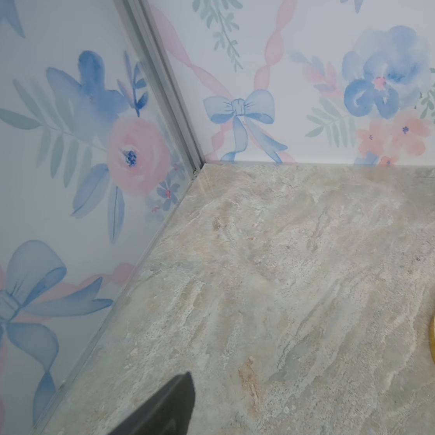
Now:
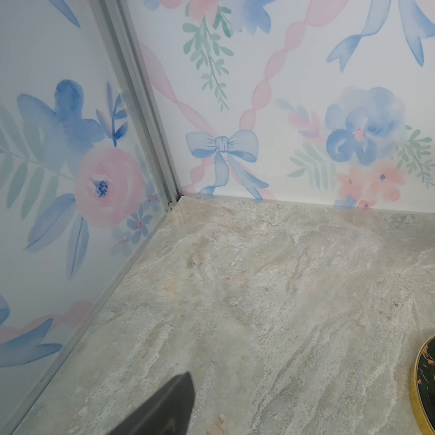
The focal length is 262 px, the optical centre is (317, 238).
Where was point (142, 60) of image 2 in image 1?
[154, 24]
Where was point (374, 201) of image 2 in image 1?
[397, 157]
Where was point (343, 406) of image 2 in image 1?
[363, 351]
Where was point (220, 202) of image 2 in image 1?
[241, 167]
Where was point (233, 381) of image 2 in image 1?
[260, 328]
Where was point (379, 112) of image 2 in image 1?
[400, 55]
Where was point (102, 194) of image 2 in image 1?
[132, 163]
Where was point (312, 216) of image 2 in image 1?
[332, 176]
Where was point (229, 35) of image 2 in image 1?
out of view
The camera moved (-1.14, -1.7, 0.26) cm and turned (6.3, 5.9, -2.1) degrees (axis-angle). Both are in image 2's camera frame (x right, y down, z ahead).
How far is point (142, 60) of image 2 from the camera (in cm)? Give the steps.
In image 1: (154, 24)
Lens distortion: small, but non-square pixels can throw off triangulation
Estimated depth ≈ 43.4 cm
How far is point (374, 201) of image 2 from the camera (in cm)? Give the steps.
In image 1: (397, 157)
Lens distortion: small, but non-square pixels can throw off triangulation
Estimated depth ≈ 58.4 cm
